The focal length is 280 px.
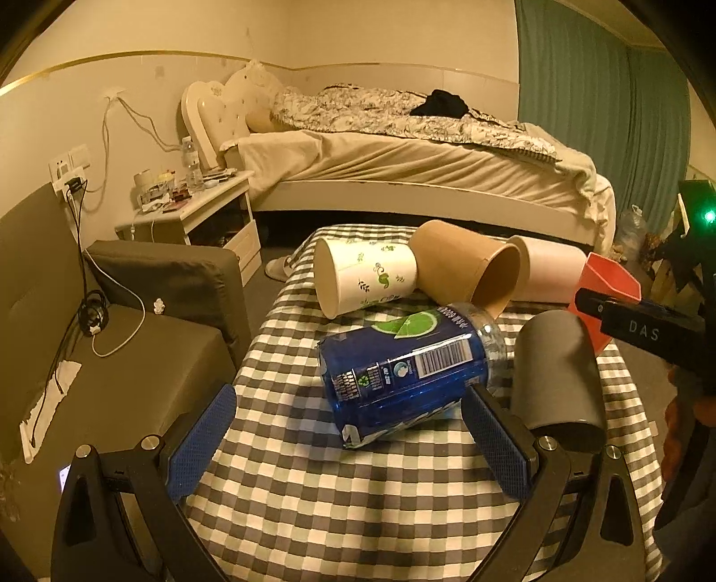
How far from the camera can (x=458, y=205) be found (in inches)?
39.93

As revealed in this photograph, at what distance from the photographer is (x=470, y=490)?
13.3 centimetres

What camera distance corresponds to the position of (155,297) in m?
0.572

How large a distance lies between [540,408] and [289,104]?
1558 mm

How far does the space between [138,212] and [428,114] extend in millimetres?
1520

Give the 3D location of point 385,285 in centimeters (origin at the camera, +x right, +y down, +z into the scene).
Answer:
(3.1, -1.8, 23.0)

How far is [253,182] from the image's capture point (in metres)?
1.073

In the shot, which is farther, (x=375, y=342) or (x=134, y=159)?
(x=134, y=159)

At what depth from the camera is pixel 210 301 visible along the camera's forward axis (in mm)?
534

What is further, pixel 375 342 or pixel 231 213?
pixel 231 213

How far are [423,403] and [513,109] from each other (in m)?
2.817

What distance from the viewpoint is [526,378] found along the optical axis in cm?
14.2

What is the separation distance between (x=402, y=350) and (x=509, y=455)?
81mm

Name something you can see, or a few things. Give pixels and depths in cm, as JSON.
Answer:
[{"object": "blue bottle", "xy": [402, 371], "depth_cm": 13.5}]

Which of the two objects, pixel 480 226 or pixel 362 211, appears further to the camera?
pixel 480 226

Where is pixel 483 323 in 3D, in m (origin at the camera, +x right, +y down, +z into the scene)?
(0.082, 0.010, 0.153)

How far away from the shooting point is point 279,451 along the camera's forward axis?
0.160 meters

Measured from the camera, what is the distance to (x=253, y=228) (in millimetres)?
1152
